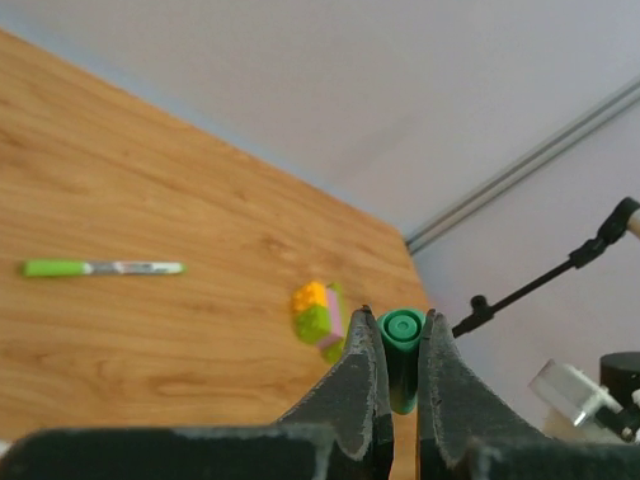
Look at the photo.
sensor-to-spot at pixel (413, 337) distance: 12.0 centimeters.
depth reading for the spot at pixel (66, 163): 51.5 centimeters.
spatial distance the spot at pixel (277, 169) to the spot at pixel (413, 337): 68.8 centimeters.
